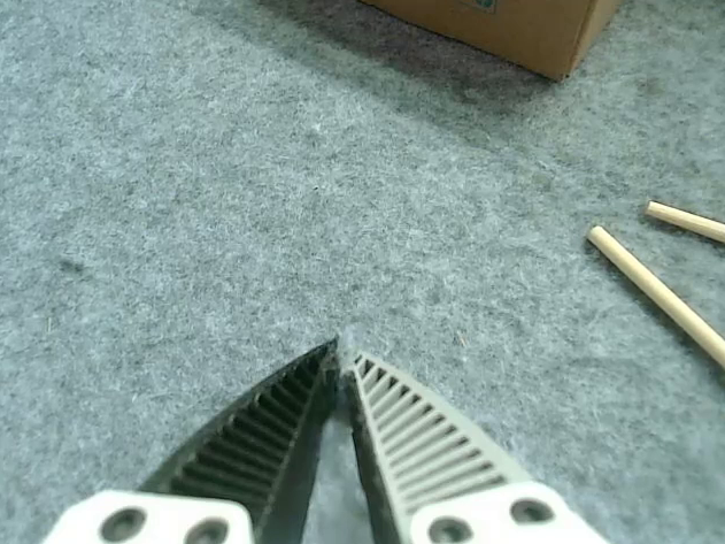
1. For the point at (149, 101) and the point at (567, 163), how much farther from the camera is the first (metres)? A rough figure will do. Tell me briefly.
Something like 0.03 meters.
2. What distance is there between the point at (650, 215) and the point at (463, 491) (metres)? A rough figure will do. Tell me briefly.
roughly 0.14 meters
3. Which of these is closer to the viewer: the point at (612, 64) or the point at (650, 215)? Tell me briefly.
Going with the point at (650, 215).
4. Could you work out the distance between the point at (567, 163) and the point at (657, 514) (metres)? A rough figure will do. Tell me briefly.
Close to 0.12 meters.
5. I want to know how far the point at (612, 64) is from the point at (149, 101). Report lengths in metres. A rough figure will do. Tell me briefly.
Just about 0.19 meters.
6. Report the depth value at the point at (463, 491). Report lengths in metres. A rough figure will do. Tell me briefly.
The depth is 0.08 meters.
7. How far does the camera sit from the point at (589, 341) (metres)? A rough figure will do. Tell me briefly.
It's roughly 0.16 meters from the lens.
